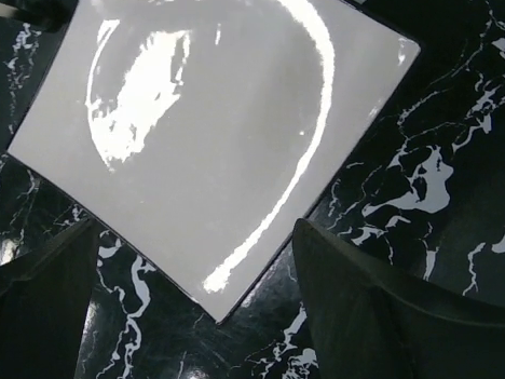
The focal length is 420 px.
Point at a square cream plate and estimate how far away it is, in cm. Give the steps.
Position in the image: (213, 85)
Edge pixels: (75, 13), (324, 187)
Span in the image = √((324 - 75)² + (187 - 13)²) = 304 px
Actual span ≈ 20.9 cm
Depth = focal length · actual span / span in the image = 420 · 20.9 / 304 = 28.9 cm
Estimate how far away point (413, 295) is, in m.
0.080
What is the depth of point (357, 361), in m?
0.090
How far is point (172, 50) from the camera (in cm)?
28.1
